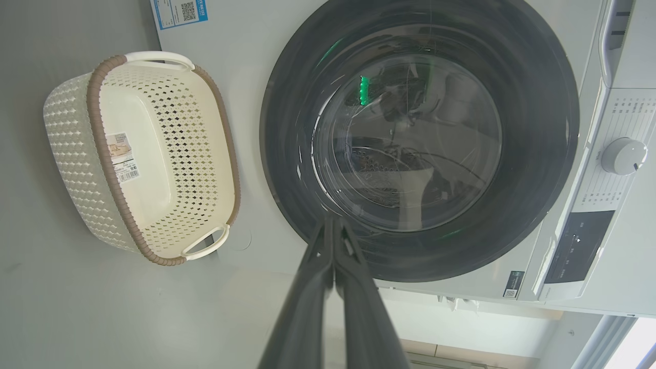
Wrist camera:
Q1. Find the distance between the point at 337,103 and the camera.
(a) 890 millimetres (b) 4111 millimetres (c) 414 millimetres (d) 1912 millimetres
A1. (c) 414 millimetres

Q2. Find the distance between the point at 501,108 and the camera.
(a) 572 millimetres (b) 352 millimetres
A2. (b) 352 millimetres

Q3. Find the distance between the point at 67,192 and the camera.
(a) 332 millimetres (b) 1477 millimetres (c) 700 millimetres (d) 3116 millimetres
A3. (a) 332 millimetres

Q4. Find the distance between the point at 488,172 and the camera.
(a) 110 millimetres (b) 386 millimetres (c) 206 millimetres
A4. (b) 386 millimetres

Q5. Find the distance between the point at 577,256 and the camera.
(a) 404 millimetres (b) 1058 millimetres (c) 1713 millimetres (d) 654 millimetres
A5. (a) 404 millimetres

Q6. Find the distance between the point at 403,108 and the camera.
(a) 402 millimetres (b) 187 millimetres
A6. (a) 402 millimetres

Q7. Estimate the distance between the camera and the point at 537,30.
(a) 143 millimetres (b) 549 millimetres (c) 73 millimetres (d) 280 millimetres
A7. (d) 280 millimetres

